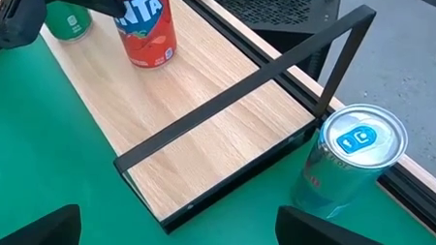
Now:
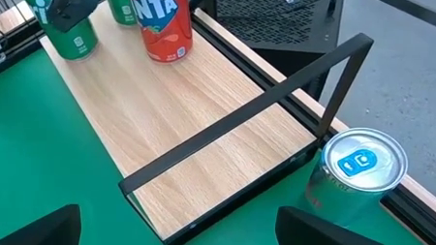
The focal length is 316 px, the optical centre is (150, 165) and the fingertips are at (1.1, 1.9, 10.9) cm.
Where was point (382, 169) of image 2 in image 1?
[381, 145]
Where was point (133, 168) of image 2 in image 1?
[128, 147]
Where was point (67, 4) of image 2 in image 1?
out of view
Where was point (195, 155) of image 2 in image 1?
[190, 133]
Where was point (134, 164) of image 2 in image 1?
[129, 144]
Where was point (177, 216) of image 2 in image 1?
[174, 197]
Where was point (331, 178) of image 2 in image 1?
[330, 156]
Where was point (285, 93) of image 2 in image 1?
[281, 69]
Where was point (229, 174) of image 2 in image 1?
[226, 155]
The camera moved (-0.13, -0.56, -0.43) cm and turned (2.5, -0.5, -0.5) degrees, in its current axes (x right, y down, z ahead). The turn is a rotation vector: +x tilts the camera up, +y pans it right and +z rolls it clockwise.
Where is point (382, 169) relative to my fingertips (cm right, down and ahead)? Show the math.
In image 1: (381, 145)
Lens distortion: small
Corrected for the turn = (381, 145) rotated by (-2.5, 0.5, 0.5) degrees = (385, 161)
Parallax in y = 161 - 169 = -8 px, too small to triangulate
Depth ~ 21.9 cm
Right of the camera ~ 16.3 cm
Down from the camera ~ 0.3 cm
From the fingertips = (right, down, depth) - fingertips = (16.3, 0.3, 21.9) - (1.1, 1.9, 10.9) = (15.2, -1.6, 11.0) cm
Would closing now pinch that exact spot? no
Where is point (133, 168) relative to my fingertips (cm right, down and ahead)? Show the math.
In image 1: (128, 147)
Lens distortion: small
Corrected for the turn = (128, 147) rotated by (-2.5, 0.5, 0.5) degrees = (131, 161)
Parallax in y = 161 - 168 = -7 px, too small to triangulate
Depth ~ 36.7 cm
Right of the camera = (x - centre x) * depth / focal length = (133 - 150) * 36.7 / 316 = -2.0 cm
Down from the camera = (y - centre y) * depth / focal length = (168 - 165) * 36.7 / 316 = 0.3 cm
From the fingertips = (right, down, depth) - fingertips = (-2.0, 0.3, 36.7) - (1.1, 1.9, 10.9) = (-3.1, -1.6, 25.8) cm
Would closing now pinch that exact spot? no
